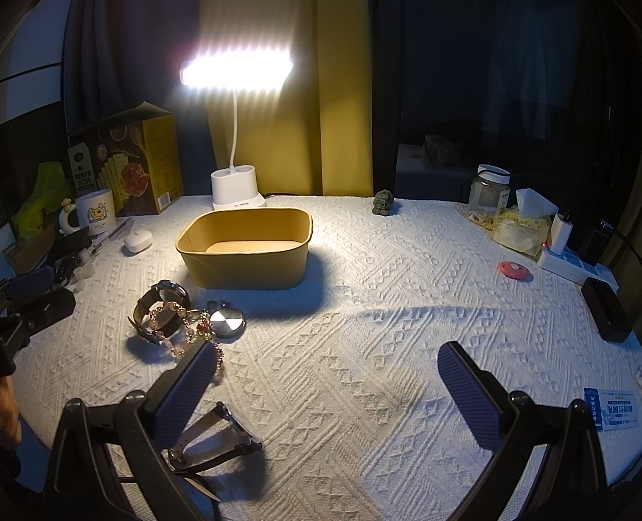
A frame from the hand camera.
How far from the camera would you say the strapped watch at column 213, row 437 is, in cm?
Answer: 15.2 cm
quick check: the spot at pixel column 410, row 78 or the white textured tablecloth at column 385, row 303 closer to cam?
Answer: the white textured tablecloth at column 385, row 303
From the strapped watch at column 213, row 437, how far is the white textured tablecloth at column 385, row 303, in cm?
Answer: 21.6 cm
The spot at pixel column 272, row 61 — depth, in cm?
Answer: 26.4 cm
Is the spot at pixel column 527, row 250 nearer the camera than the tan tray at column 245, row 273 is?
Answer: nope
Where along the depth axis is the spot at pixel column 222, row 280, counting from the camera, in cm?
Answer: 28.4 cm
